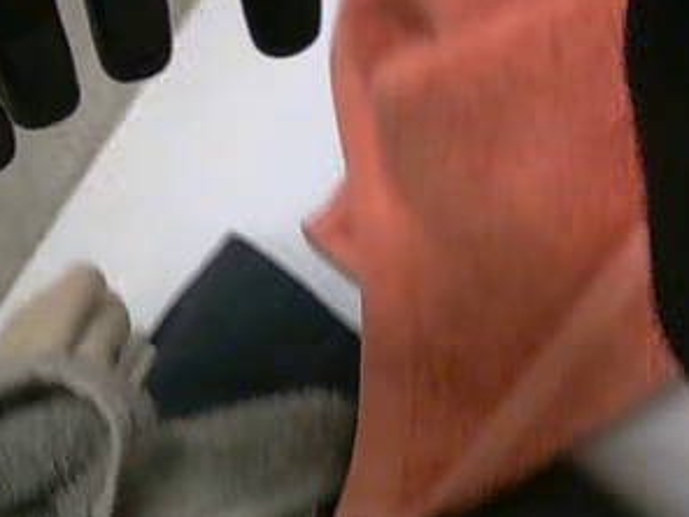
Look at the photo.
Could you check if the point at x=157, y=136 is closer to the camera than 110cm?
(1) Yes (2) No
(1) Yes
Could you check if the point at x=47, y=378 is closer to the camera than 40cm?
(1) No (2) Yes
(2) Yes
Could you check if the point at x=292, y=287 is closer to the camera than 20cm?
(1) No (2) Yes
(1) No
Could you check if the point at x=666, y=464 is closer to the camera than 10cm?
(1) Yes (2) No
(2) No
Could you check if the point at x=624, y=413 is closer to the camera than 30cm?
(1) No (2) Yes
(2) Yes
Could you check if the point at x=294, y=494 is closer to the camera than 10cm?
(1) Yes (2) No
(2) No
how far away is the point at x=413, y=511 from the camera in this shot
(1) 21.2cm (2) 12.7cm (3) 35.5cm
(1) 21.2cm
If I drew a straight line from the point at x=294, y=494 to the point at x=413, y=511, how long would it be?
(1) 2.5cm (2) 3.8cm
(2) 3.8cm
